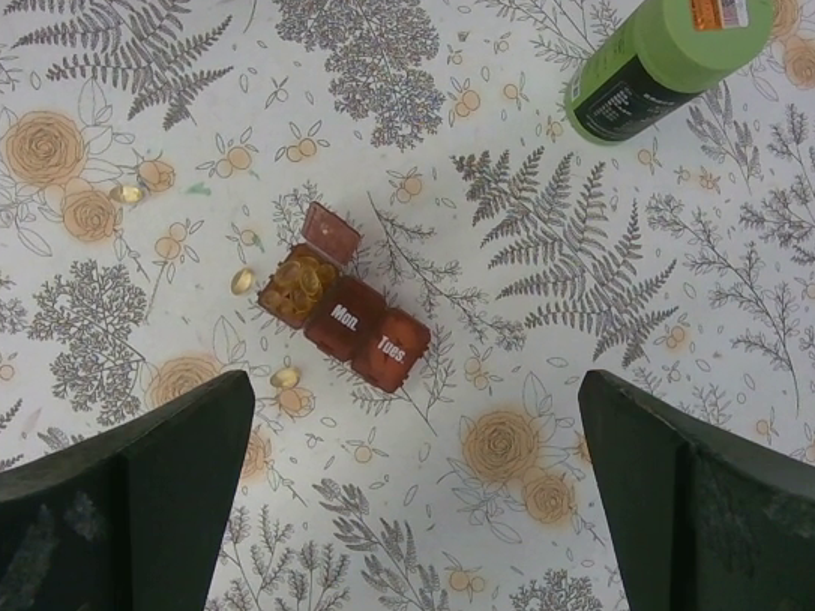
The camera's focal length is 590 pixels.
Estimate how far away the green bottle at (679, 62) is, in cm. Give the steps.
Physical span ≈ 4.6 cm
Endpoints: (631, 16), (707, 89)
Apparent span = √((707 - 631)² + (89 - 16)²) = 105 px
Depth = focal length × physical span / apparent span = 590 × 4.6 / 105 = 25.8 cm
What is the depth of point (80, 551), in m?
0.08
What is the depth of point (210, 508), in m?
0.12
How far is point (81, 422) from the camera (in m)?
0.30
